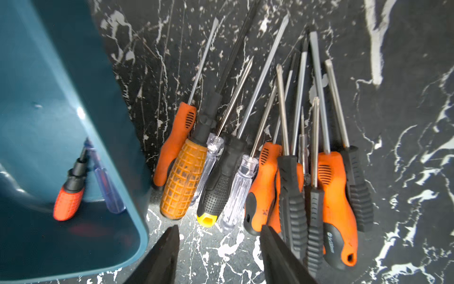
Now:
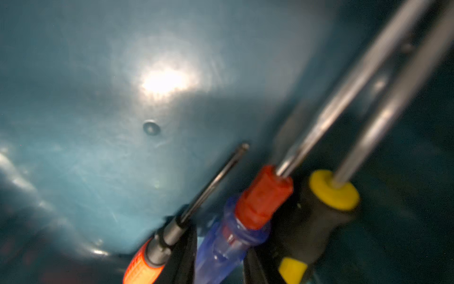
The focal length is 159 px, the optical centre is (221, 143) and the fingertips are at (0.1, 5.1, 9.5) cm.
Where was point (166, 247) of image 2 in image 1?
[76, 177]
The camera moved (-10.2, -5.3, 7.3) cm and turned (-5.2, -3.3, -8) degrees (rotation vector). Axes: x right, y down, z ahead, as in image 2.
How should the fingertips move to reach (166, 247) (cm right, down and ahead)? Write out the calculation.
Match in image 1: (76, 177)
Lens distortion: small
Corrected for the turn = (76, 177) rotated by (5.2, 3.3, 8) degrees = (91, 142)
Parallax in y = 142 - 247 = -105 px
Pixels from centre = 142 - 143 = -1 px
Depth = (focal length * move down - pixels from centre * move ahead) / parallax = (159 * (-5.3) - (-1) * 7.3) / (-105) = (-842.7 - (-7.3)) / (-105) = -835.4 / (-105) = 8.0 cm
Right of the camera ~ -2.7 cm
Down from the camera ~ 4.8 cm
From the fingertips = (right, down, depth) - fingertips = (-2.7, 4.8, 8.0) - (0.1, 5.1, 9.5) = (-2.8, -0.3, -1.5) cm
Between the fingers? maybe
